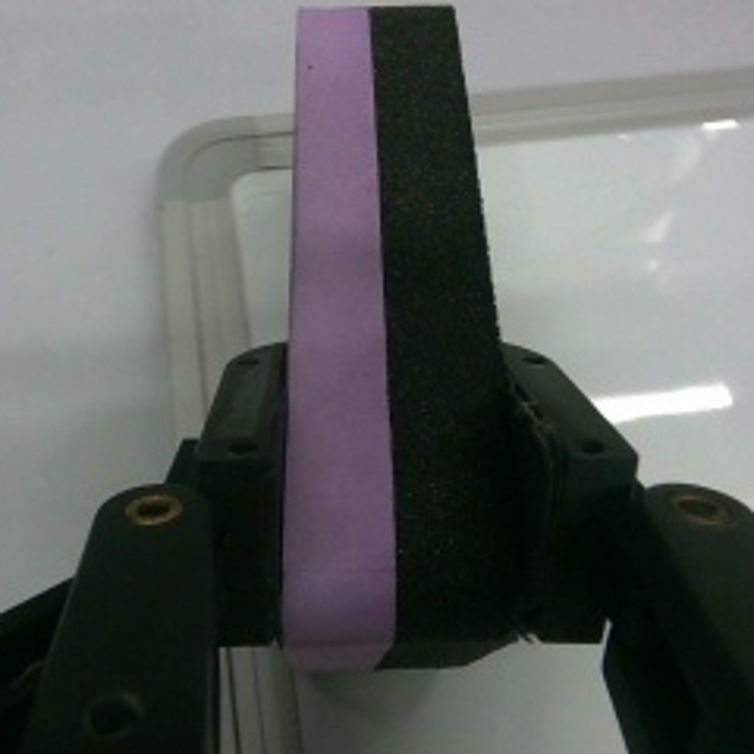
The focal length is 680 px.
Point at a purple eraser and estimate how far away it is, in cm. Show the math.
Pixel: (340, 472)
Edges: (290, 340), (384, 340)
Apparent size = 384 - 290 = 94 px
Physical size: about 1.2 cm
Depth = focal length * physical size / apparent size = 680 * 1.2 / 94 = 8.7 cm
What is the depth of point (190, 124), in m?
0.189
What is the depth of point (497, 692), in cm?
11.8
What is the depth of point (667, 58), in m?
0.199
